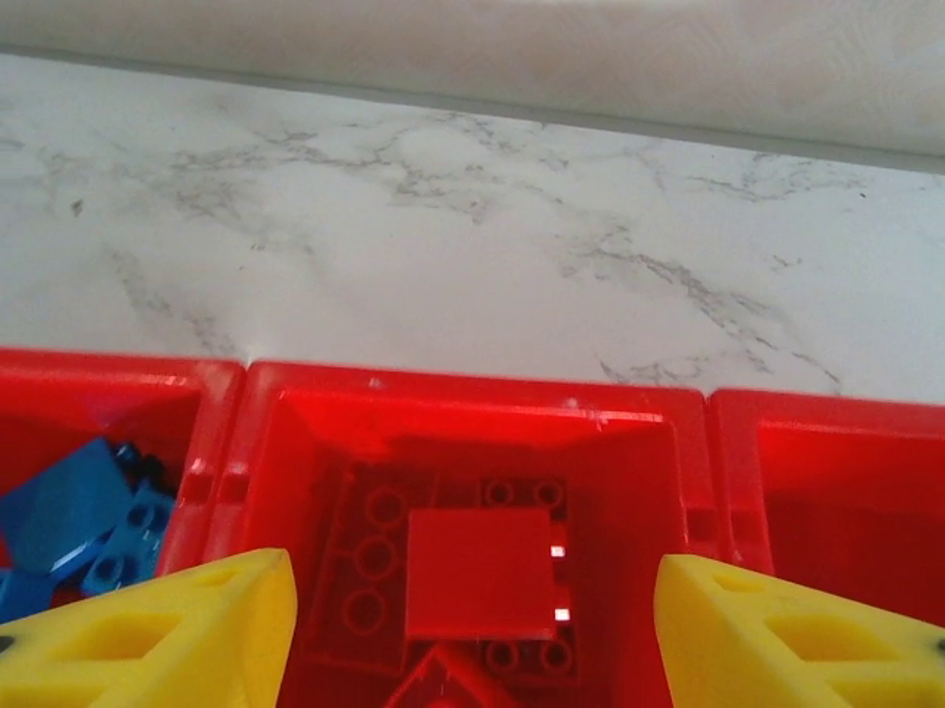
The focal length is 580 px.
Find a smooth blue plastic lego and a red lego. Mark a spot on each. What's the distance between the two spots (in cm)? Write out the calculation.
Smooth blue plastic lego: pixel (126, 561), depth: about 16.6 cm
Red lego: pixel (480, 581), depth: about 15.1 cm
Difference across the image: about 10.2 cm
Depth difference = 16.6 - 15.1 = 1.5 cm
Straight-line distance = sqrt(difference across the image^2 + depth difference^2) = sqrt(10.2^2 + 1.5^2) = 10.3 cm
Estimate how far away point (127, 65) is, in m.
0.320
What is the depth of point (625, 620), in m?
0.162
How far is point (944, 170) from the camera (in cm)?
28.2
